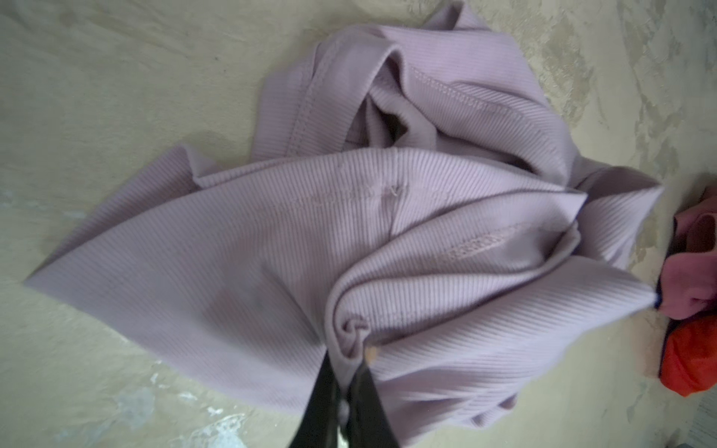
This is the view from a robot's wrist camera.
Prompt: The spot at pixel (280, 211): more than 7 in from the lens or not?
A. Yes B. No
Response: B.

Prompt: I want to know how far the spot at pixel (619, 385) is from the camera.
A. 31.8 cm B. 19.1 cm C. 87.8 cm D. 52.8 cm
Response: A.

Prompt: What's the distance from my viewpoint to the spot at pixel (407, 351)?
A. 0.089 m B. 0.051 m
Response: A.

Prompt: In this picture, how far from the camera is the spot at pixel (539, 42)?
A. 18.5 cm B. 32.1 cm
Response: A.

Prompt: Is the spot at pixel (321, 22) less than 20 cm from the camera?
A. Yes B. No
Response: A.

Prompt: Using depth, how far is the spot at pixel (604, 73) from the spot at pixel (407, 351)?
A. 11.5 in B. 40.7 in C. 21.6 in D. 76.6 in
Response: A.

